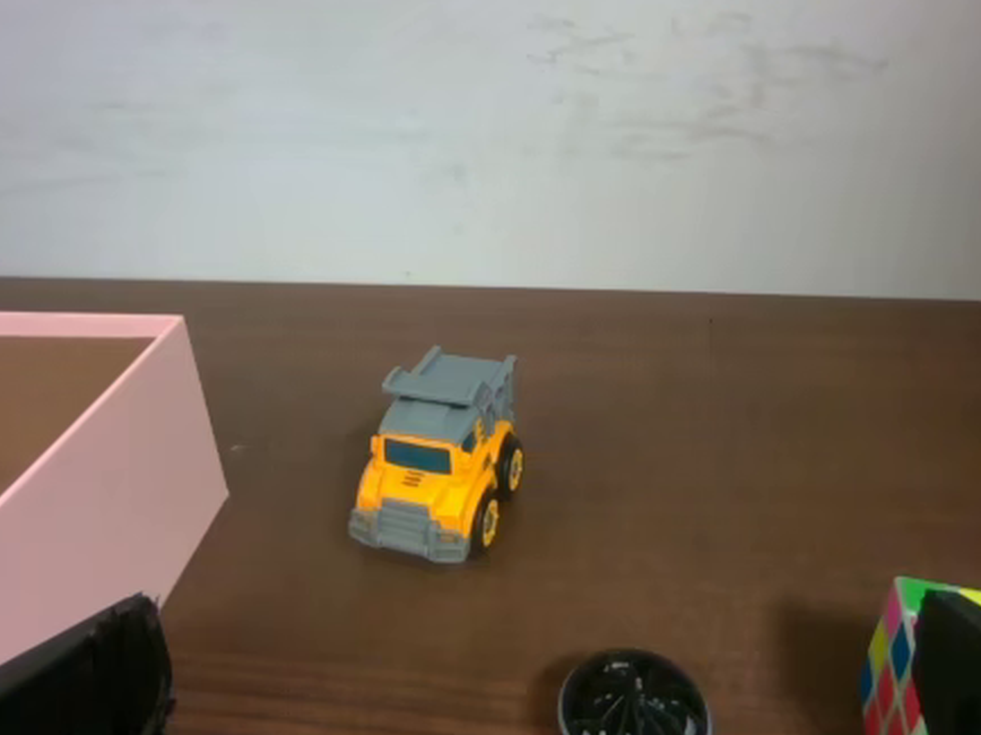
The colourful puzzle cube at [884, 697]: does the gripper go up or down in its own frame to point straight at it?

down

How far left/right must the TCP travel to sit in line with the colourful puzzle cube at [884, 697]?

right 12.5 centimeters

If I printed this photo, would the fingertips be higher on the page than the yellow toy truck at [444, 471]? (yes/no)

no

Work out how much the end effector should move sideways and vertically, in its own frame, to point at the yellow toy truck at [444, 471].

left 3.5 centimeters / down 10.5 centimeters

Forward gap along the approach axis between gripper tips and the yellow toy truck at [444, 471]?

approx. 20.5 centimeters

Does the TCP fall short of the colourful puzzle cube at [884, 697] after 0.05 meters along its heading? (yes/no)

yes

